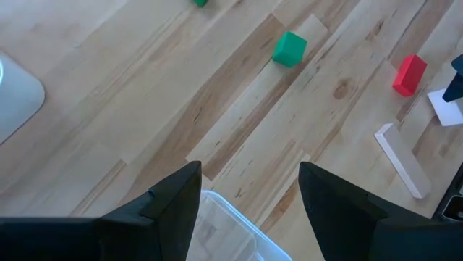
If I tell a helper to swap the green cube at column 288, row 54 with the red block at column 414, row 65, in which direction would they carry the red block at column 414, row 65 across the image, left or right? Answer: left
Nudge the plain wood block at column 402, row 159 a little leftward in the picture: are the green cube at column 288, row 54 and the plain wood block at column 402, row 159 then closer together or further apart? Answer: closer together
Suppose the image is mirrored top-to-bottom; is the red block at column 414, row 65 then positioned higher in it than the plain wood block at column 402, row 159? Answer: no
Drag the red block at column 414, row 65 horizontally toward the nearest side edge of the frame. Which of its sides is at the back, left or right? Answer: left
